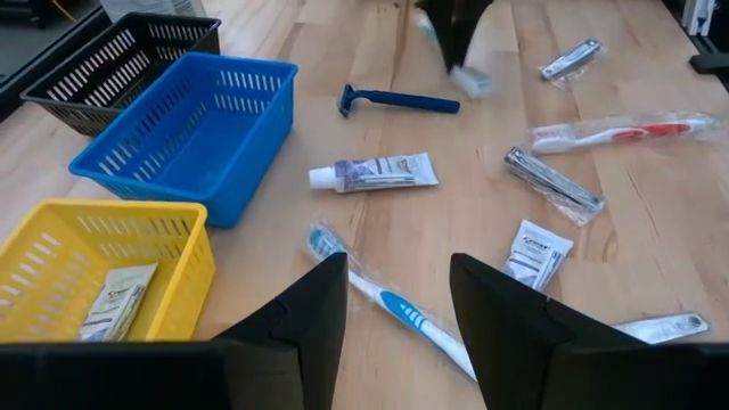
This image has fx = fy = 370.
Which way, left or right, is the correct direction to pan the camera to centre the blue bin at pixel (188, 147)?

Left

If we cropped this photo down to only its right half, would the part of the blue bin at pixel (188, 147) still be in it?

No

